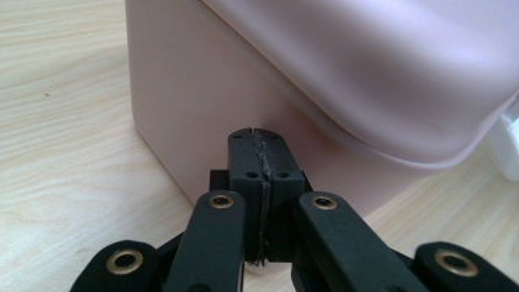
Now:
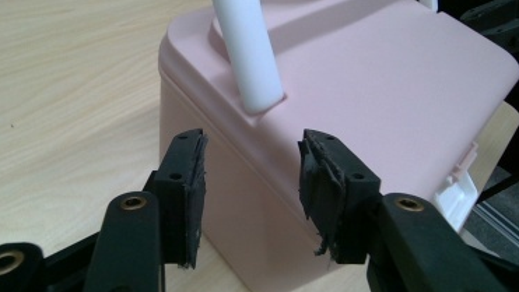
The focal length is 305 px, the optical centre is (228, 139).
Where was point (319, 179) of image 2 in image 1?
on the gripper
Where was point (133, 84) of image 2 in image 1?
hidden
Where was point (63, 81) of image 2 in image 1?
[111, 53]
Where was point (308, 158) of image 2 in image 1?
on the gripper
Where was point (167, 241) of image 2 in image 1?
on the gripper
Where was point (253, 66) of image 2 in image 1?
out of view
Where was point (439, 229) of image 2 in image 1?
on the gripper
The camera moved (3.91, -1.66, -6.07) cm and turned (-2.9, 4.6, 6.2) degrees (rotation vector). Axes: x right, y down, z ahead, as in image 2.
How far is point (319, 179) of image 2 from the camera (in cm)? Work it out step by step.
In image 1: it moves with the camera, so can't triangulate
Estimated depth ≈ 8.7 cm
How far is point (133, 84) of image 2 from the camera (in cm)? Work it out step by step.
In image 1: hidden, so can't triangulate
Estimated depth ≈ 33.1 cm
